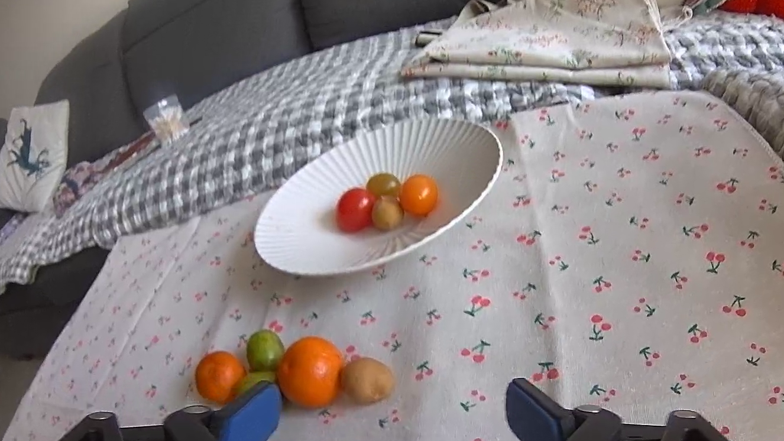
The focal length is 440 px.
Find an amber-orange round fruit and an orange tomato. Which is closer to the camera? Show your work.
Amber-orange round fruit: pixel (312, 363), depth: about 24.4 cm
Orange tomato: pixel (417, 193), depth: about 33.6 cm
Compare the depths: 24.4 < 33.6
Closer: amber-orange round fruit
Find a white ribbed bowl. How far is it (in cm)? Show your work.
Location: (299, 238)
Edges: (261, 255), (496, 138)
Size in pixels = sqrt((496 - 261)^2 + (255 - 138)^2) = 263 px
Real size: about 21.1 cm
Depth = focal length * real size / size in pixels = 440 * 21.1 / 263 = 35.3 cm
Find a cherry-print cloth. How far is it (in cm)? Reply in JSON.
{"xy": [644, 265], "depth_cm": 24.1}
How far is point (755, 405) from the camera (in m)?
0.149
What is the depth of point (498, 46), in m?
0.438
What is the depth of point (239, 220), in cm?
49.4
